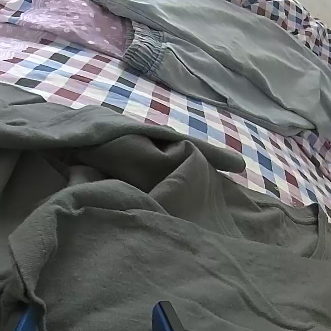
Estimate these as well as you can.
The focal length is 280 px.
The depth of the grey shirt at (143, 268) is 13.5 centimetres.
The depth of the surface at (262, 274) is 18.2 centimetres.
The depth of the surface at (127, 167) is 18.2 centimetres.
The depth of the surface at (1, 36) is 37.1 centimetres.
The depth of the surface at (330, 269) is 22.2 centimetres.
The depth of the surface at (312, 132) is 56.7 centimetres.
